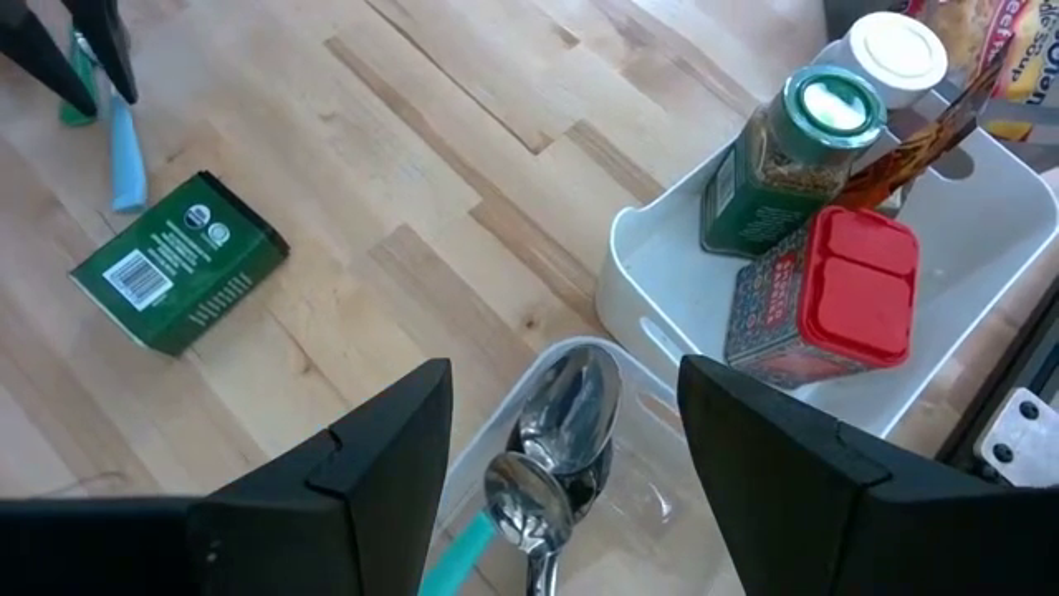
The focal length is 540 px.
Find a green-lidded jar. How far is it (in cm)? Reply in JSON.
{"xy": [781, 174], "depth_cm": 23.8}
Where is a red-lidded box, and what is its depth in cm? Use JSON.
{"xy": [824, 292], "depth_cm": 22.0}
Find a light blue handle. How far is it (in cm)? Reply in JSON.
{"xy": [126, 158], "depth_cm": 30.3}
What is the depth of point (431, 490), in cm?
9.0
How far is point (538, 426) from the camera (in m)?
0.213
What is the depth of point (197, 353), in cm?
27.9
